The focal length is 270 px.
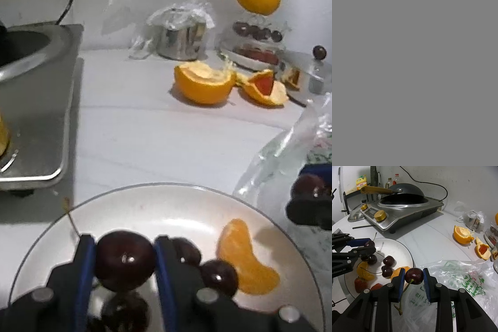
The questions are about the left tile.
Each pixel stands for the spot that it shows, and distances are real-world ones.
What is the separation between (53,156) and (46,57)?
159 mm

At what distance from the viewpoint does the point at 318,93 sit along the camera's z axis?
41.7 centimetres

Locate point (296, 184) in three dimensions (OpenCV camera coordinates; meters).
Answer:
(0.083, 0.011, 0.158)

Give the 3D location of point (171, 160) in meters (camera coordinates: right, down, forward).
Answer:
(0.005, -0.006, 0.279)

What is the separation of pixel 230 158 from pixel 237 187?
67mm

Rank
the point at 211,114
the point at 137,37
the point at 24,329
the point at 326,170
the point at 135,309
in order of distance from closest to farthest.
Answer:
the point at 24,329 → the point at 135,309 → the point at 326,170 → the point at 211,114 → the point at 137,37

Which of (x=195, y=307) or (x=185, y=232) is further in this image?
(x=185, y=232)

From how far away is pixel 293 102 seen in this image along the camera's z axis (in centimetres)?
45.3

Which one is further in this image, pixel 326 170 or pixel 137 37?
pixel 137 37

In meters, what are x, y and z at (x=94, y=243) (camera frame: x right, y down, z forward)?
(-0.030, 0.034, 0.112)

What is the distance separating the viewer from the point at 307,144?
24.6 cm

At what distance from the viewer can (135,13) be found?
0.543 metres

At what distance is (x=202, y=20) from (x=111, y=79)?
0.705 ft

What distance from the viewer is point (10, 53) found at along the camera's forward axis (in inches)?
9.66

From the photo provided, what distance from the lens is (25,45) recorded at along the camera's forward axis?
0.275m

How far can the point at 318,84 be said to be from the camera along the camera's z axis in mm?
408

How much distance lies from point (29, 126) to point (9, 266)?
10.2 cm

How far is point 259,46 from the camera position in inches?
20.74

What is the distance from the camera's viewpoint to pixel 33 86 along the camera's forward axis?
20.9 cm

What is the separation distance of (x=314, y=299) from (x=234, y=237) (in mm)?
71

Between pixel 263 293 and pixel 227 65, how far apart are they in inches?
12.09

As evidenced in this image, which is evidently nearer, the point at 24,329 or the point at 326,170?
the point at 24,329

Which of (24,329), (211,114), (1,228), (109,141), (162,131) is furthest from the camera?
(211,114)
